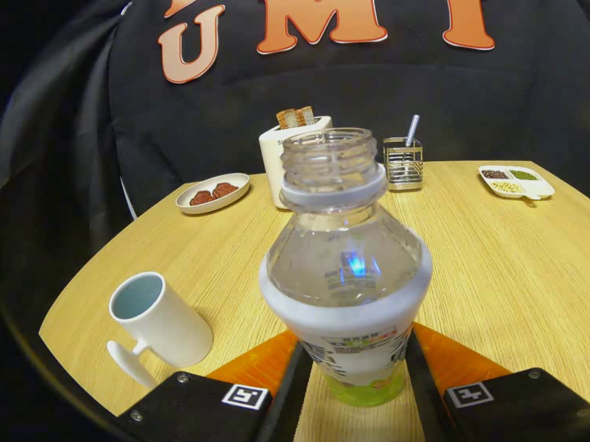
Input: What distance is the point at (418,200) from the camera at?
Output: The camera is 41.6 cm from the point at (418,200).
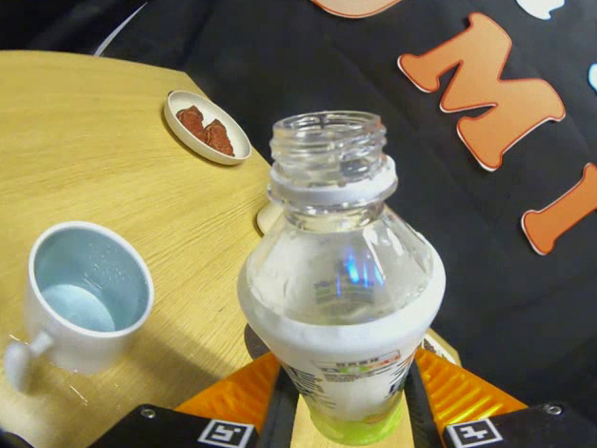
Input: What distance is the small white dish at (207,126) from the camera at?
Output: The camera is 58.0 cm from the small white dish at (207,126).
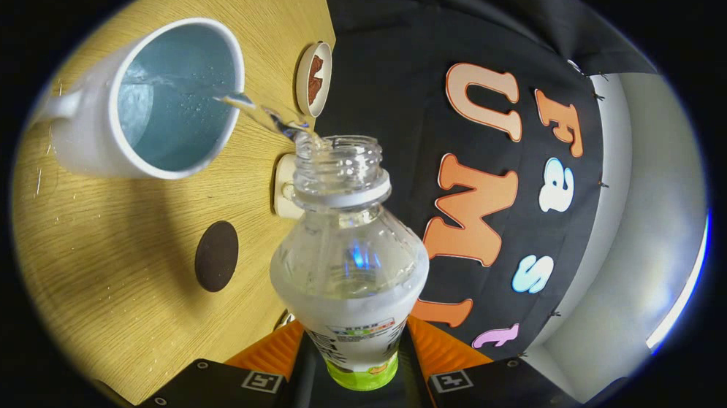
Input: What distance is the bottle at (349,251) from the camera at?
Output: The camera is 7.9 cm from the bottle at (349,251).
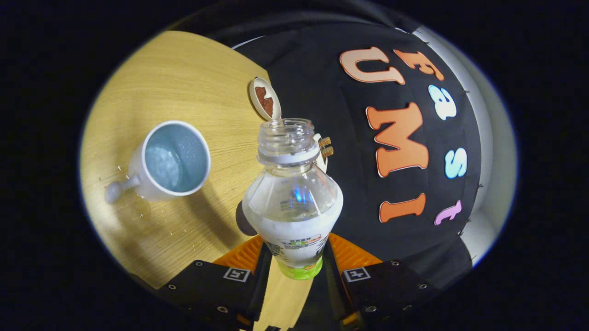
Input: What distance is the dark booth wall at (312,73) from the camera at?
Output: The camera is 59.7 cm from the dark booth wall at (312,73).
